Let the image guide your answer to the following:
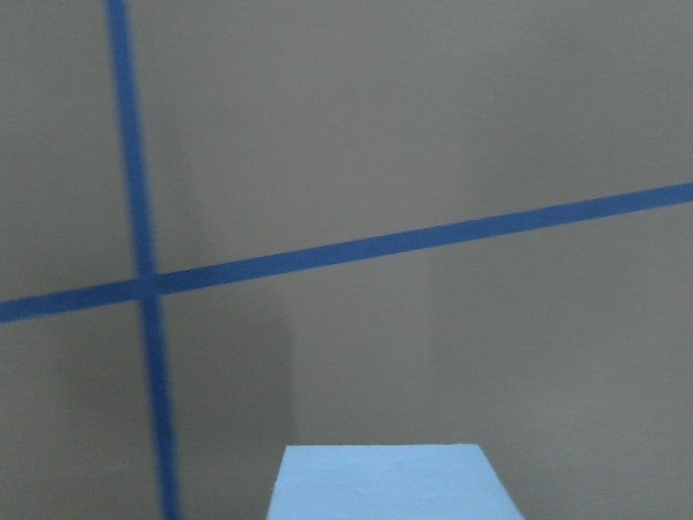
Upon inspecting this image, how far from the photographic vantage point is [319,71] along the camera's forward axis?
0.847 feet

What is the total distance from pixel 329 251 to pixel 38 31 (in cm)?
17.0

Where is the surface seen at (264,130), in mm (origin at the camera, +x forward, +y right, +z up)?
(256, -39, 62)

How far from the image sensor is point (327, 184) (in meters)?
0.257

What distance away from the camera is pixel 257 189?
0.837ft

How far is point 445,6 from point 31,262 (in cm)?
23.1

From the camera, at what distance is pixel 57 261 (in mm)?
248

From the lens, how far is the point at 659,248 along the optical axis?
269 mm

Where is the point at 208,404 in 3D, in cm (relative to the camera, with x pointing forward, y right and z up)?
(25.2, -6.5, -6.8)

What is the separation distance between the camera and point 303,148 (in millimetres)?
257

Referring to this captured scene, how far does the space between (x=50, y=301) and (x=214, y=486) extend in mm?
114

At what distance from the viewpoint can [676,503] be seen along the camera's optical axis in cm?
27.0

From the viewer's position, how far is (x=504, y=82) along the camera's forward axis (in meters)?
0.264

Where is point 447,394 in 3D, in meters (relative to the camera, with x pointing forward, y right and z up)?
(0.260, 0.049, -0.065)

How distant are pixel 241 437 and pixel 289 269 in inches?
3.21

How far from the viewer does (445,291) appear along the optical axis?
0.855ft

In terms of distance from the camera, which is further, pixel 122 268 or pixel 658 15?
pixel 658 15

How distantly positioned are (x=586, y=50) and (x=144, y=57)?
0.709 feet

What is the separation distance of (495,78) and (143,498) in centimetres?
26.1
